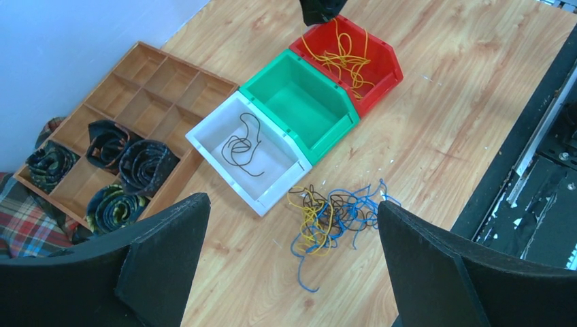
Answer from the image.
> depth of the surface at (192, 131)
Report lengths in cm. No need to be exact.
Its depth is about 49 centimetres.
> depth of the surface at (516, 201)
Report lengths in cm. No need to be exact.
Its depth is about 47 centimetres.
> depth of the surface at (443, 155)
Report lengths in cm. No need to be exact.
Its depth is about 51 centimetres.
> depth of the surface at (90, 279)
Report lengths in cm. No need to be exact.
Its depth is about 6 centimetres.
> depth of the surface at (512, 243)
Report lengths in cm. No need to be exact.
Its depth is about 45 centimetres.
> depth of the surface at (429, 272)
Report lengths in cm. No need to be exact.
Its depth is about 9 centimetres.
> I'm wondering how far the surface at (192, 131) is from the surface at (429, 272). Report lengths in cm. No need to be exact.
I get 46 centimetres.
